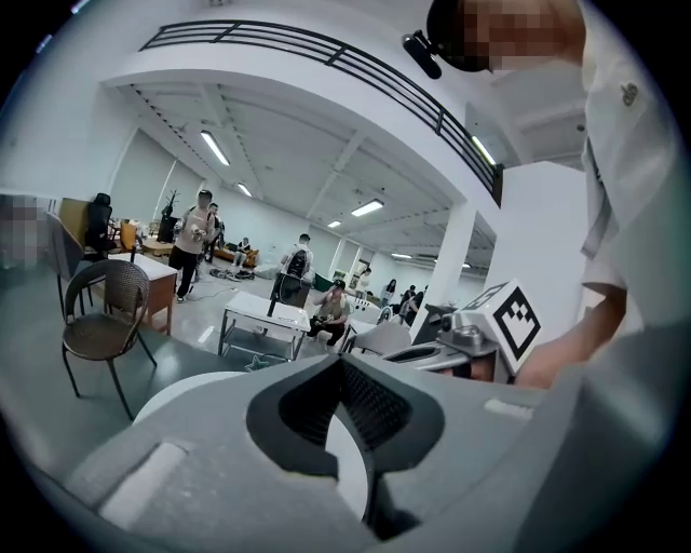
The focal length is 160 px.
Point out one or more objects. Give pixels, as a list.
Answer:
- star (256,364)

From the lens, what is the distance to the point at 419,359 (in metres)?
0.141

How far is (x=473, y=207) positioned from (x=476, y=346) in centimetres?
239.0

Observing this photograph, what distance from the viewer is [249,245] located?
4.635 m

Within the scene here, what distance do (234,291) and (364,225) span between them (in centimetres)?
387.5

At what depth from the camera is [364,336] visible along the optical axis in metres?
1.168

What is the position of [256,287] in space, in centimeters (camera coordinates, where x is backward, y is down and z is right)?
(-400.7, 37.9, -223.5)

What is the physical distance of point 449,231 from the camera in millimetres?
1792

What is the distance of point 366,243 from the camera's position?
4.653 m

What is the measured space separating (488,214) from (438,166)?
1200mm

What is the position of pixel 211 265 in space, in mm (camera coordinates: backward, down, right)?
(-4159, -254, -3931)

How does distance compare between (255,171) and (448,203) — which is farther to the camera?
(255,171)

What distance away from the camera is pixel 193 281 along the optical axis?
267.3 cm

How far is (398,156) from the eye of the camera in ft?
4.746

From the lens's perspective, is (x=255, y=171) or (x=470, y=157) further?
(x=255, y=171)

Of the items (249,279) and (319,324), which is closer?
(319,324)

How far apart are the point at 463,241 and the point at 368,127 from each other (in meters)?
1.621

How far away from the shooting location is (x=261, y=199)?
441.0 cm
